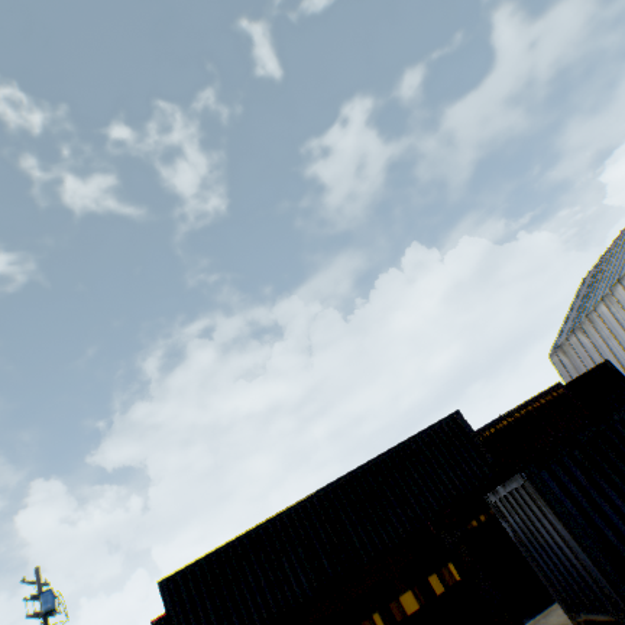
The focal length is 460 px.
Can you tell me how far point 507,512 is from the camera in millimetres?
10987

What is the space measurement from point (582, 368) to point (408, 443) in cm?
3800

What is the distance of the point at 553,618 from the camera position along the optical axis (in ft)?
39.5

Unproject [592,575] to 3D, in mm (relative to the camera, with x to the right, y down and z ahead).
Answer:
(5212, 4869, 8940)

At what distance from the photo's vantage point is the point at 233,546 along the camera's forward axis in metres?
16.0

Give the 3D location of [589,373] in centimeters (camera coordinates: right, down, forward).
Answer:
(1788, 390, 3043)

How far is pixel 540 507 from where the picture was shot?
31.4 feet

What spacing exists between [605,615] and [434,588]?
22.8 ft

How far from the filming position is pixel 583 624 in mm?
10089

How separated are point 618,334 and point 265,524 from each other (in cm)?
3872

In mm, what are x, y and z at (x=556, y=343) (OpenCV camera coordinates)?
(26813, 3310, 51638)

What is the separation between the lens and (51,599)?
62.6 feet

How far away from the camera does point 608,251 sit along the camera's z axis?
168ft

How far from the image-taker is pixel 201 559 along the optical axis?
15741 millimetres

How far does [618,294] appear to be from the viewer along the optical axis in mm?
40470
